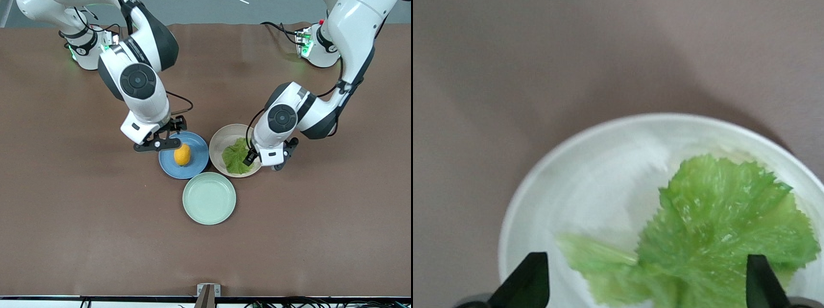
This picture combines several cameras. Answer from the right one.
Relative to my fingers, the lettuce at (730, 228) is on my right.
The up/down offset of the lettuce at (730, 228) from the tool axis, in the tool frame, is 0.006 meters up.
